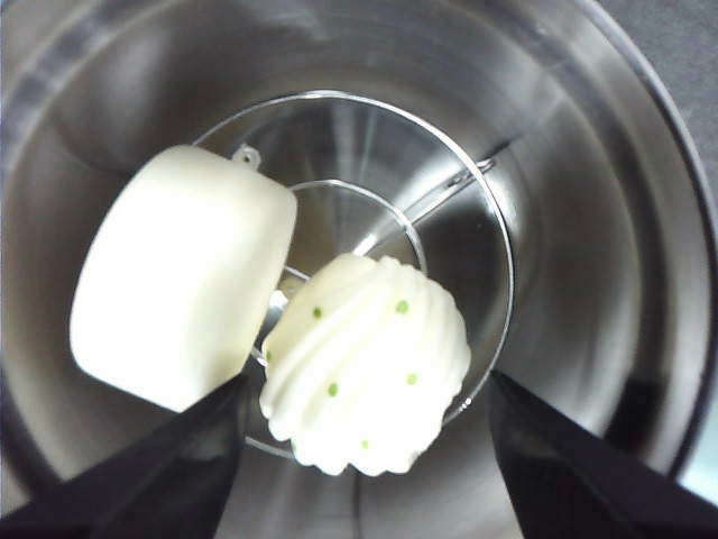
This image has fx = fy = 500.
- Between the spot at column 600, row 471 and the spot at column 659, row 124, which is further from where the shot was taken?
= spot at column 659, row 124
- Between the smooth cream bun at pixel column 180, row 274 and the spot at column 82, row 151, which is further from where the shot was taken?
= spot at column 82, row 151
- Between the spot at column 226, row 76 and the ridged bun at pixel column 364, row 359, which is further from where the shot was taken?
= spot at column 226, row 76
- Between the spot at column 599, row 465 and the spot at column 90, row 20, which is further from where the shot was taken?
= spot at column 90, row 20
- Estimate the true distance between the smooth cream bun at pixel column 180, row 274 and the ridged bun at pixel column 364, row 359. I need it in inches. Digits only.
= 1.7
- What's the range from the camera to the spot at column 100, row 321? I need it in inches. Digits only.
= 4.3
